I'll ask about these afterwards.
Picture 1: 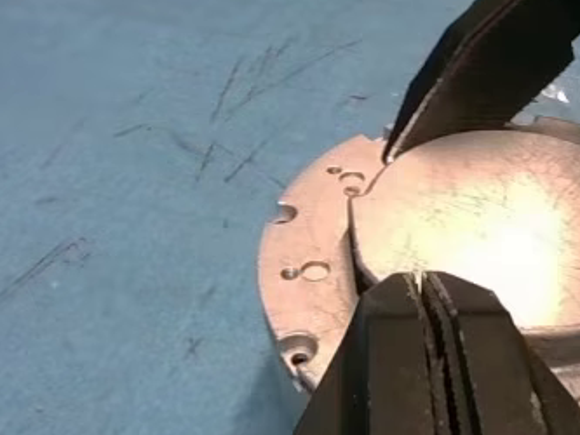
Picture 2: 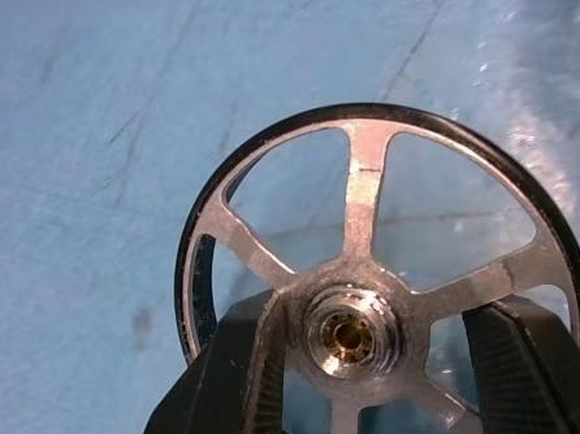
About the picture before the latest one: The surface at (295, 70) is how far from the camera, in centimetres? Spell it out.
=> twenty-five centimetres
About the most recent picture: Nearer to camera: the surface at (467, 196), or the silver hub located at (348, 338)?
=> the silver hub located at (348, 338)
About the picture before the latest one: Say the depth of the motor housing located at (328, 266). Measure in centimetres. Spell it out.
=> thirteen centimetres
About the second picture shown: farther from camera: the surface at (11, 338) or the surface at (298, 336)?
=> the surface at (11, 338)
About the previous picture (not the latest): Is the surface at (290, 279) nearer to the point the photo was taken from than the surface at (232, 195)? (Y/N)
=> Y
